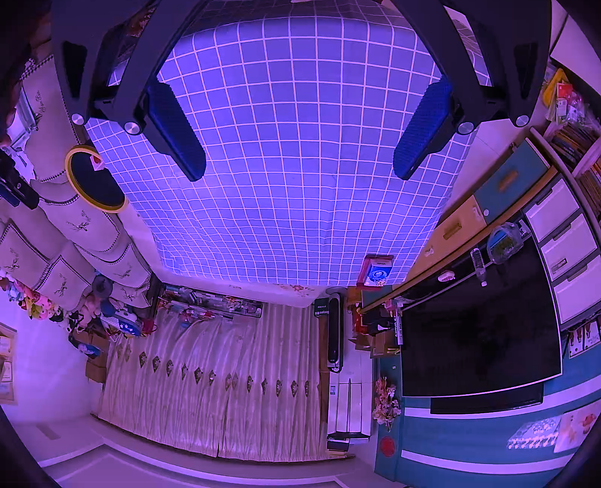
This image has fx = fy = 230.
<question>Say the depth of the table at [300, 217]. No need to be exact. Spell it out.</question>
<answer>thirty-eight centimetres</answer>
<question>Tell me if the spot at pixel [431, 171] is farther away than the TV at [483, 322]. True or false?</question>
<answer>false</answer>
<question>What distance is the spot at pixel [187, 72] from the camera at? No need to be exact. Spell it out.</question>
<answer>eighteen centimetres</answer>
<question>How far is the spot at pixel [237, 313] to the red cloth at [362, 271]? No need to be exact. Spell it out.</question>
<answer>two hundred forty-four centimetres</answer>
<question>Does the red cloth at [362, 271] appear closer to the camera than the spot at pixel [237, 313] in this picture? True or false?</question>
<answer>true</answer>
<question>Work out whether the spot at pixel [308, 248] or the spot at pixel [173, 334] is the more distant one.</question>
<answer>the spot at pixel [173, 334]</answer>
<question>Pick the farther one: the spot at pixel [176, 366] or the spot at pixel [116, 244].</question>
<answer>the spot at pixel [176, 366]</answer>
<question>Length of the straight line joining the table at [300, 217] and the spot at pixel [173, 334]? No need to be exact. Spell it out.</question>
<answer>two hundred ninety centimetres</answer>
